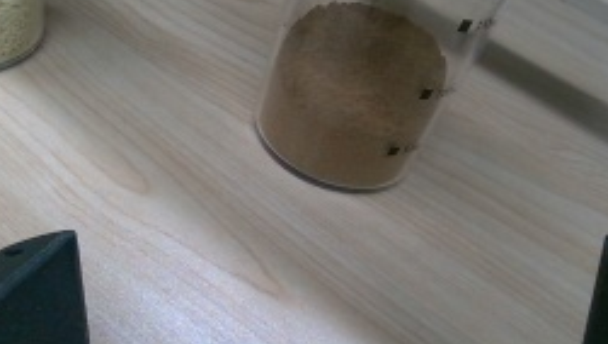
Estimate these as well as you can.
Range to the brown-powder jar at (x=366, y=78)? 147 millimetres
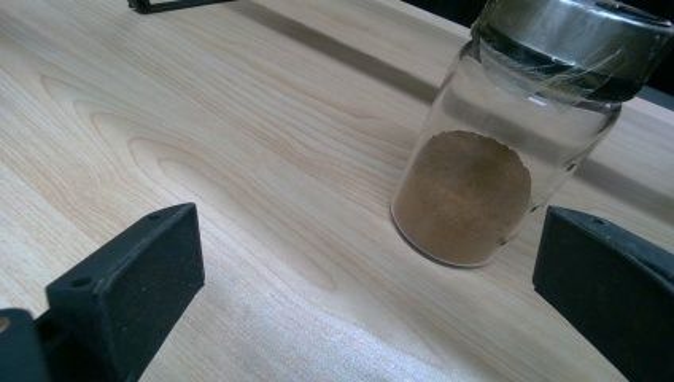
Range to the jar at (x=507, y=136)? 114 millimetres
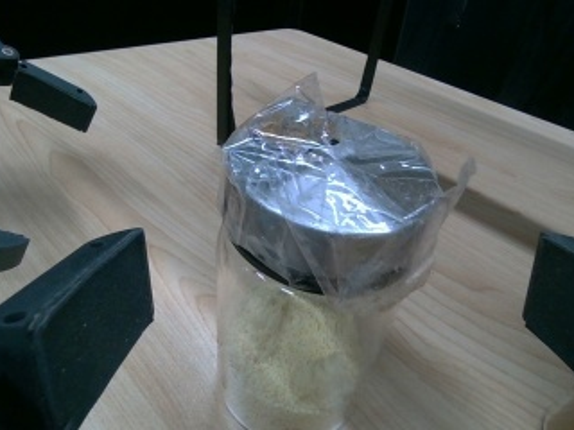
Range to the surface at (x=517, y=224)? 272 millimetres
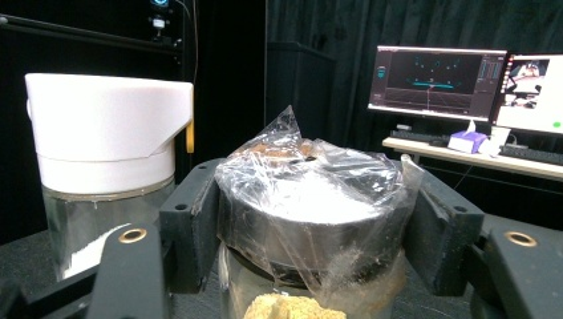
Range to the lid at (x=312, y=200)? 62 millimetres
